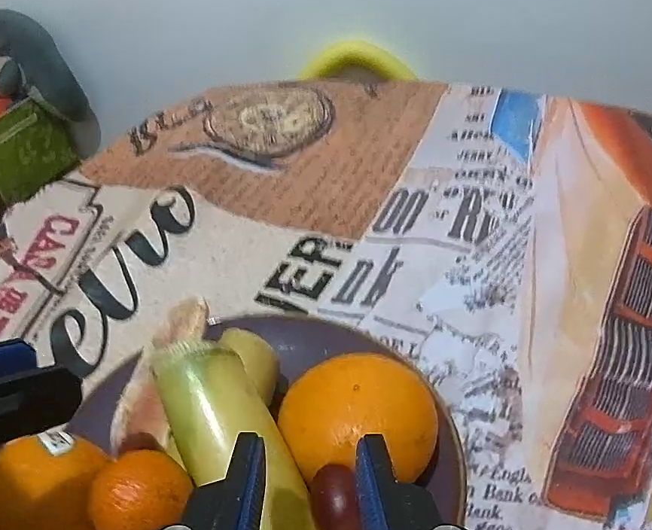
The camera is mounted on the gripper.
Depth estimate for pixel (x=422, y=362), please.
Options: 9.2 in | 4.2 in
9.2 in
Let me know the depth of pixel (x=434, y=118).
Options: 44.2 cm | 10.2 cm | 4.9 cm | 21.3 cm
44.2 cm
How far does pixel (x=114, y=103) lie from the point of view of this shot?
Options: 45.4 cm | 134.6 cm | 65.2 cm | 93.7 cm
134.6 cm
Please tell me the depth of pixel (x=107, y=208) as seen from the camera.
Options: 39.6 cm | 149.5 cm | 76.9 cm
39.6 cm
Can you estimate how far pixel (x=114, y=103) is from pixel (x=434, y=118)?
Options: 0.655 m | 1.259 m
1.259 m
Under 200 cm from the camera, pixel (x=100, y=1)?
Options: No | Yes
Yes
